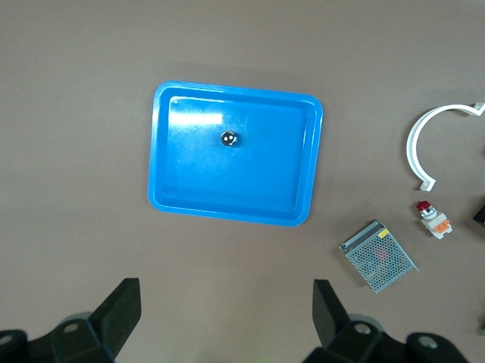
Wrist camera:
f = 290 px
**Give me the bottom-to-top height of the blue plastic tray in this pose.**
1.1 inches

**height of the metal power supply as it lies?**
1.5 inches

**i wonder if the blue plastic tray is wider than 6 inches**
yes

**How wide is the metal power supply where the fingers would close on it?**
3.9 inches

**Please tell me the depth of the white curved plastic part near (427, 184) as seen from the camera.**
23.3 inches

